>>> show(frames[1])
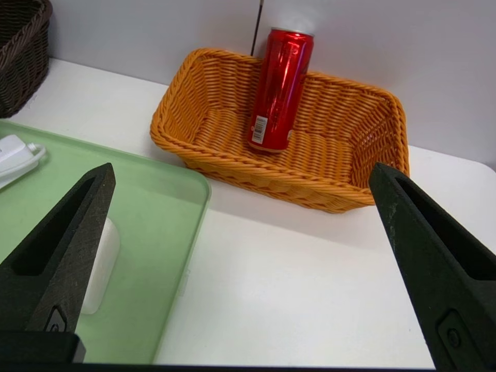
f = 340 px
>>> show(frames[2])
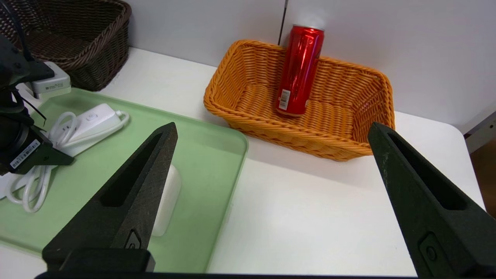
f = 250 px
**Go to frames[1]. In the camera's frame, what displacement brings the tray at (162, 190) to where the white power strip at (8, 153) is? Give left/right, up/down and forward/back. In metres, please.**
Left by 0.185 metres, then up by 0.046 metres, then back by 0.026 metres.

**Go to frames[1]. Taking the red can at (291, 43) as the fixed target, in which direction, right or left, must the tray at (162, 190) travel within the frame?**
Right.

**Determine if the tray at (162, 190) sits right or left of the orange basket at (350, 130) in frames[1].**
Left.

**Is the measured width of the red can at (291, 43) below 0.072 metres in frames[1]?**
Yes.

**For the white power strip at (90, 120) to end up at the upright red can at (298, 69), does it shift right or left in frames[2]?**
Right.

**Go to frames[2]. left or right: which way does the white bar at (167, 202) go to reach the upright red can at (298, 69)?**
Right.

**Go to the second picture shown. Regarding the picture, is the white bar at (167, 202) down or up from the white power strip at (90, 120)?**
Down.

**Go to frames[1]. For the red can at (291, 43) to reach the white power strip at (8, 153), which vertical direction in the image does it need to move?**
Down.

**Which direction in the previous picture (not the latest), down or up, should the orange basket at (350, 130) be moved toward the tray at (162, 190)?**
Down.

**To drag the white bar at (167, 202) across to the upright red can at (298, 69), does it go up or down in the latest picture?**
Up.

